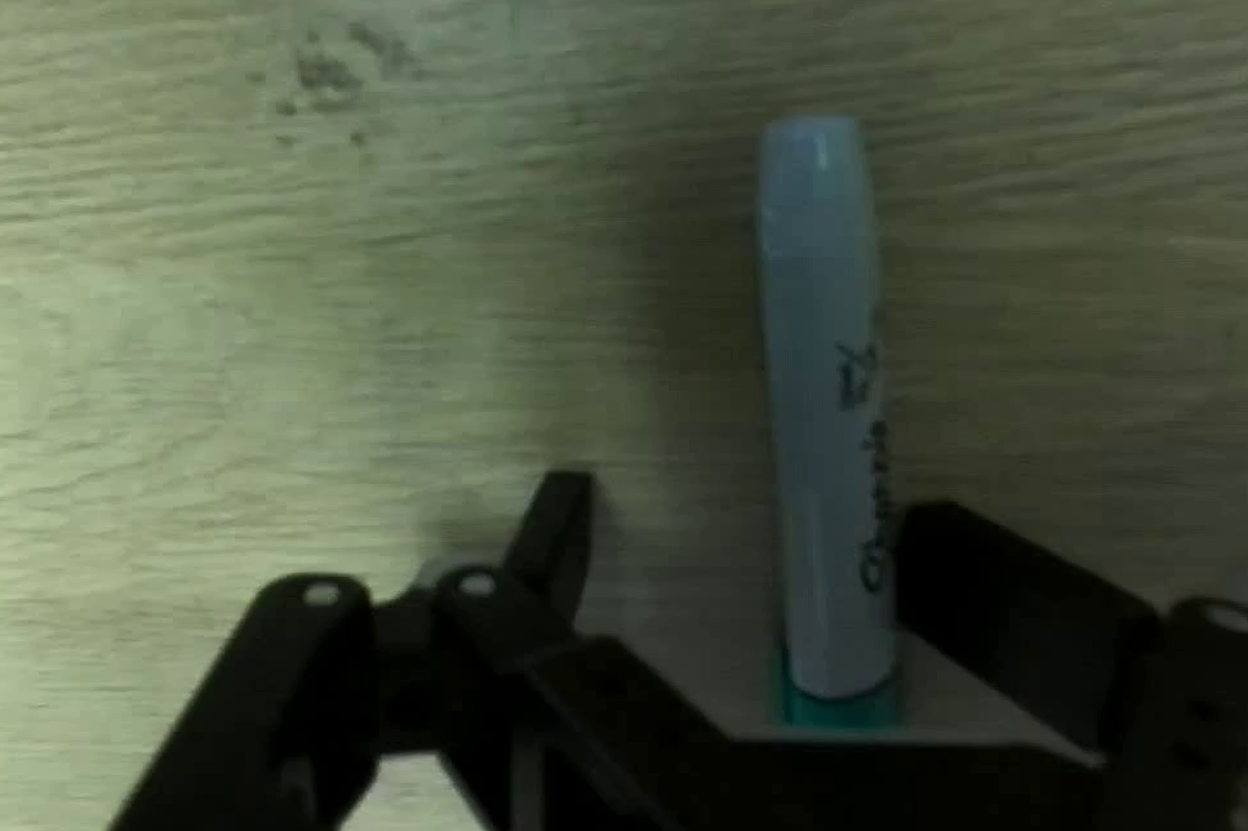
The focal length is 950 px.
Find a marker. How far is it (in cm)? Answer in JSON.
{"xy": [817, 227], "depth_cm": 12.4}
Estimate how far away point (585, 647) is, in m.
0.10
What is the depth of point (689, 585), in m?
0.17
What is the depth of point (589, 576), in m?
0.17
